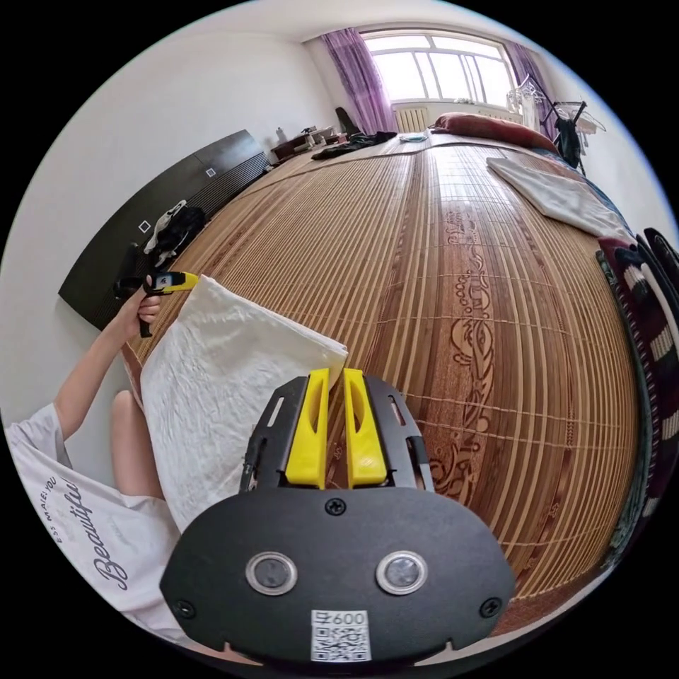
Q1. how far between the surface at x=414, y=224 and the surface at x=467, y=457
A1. Approximately 38.5 centimetres.

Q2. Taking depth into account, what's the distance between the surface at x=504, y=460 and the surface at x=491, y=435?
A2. Approximately 2.8 centimetres.

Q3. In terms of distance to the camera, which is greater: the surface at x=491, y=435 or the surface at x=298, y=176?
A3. The surface at x=298, y=176.

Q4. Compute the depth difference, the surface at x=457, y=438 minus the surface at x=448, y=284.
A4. Approximately -8.2 centimetres.

